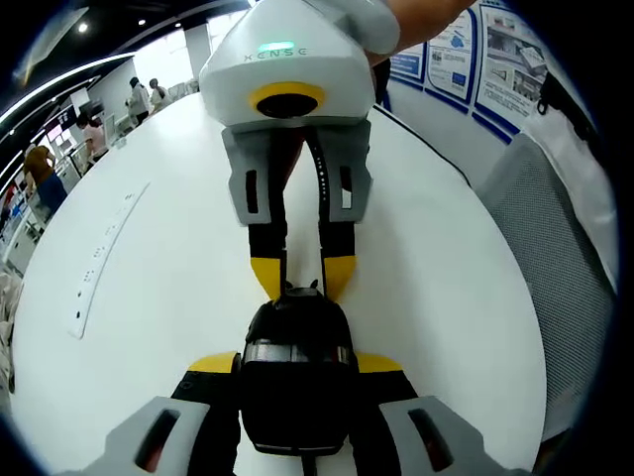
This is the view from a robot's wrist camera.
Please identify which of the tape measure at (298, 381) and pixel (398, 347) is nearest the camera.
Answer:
Should be the tape measure at (298, 381).
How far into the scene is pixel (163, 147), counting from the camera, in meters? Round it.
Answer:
Roughly 0.42 m from the viewpoint.
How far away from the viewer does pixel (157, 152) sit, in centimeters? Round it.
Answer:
The depth is 41 cm.
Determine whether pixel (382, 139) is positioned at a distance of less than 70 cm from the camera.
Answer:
yes
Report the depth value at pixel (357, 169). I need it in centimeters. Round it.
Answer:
Somewhere near 12 cm.
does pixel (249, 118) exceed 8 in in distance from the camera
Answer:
no
